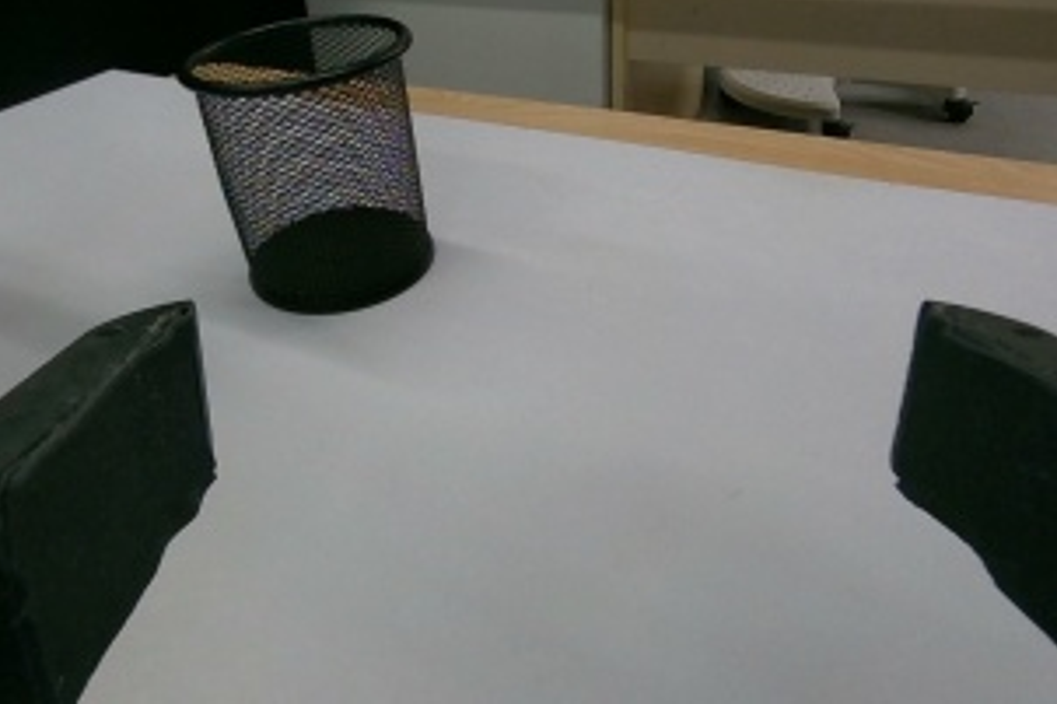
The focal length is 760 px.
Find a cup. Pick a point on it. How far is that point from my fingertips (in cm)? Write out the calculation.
Where the fingertips would meet: at (541, 327), depth ≈ 11.2 cm
Cup: at (309, 162), depth ≈ 28.2 cm
Ahead = object depth - fingertip depth = 28.2 - 11.2 = 17.0 cm
Right of the fingertips ≈ -7.2 cm
Down from the fingertips ≈ -5.1 cm
Distance = √(ahead² + right² + down²) = √(17.0² + (-7.2)² + (-5.1)²) = 19.2 cm
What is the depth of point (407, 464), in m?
0.239
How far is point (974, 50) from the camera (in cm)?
121.0
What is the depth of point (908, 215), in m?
0.340
